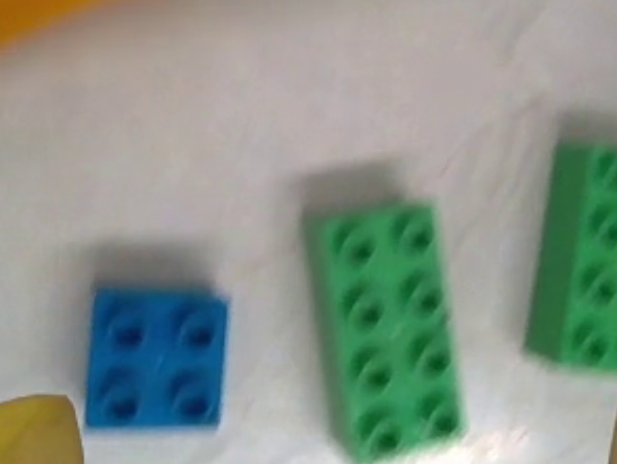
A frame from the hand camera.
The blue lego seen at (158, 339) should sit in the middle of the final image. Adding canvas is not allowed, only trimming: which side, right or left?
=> right
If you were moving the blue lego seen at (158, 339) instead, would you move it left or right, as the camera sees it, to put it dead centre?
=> right
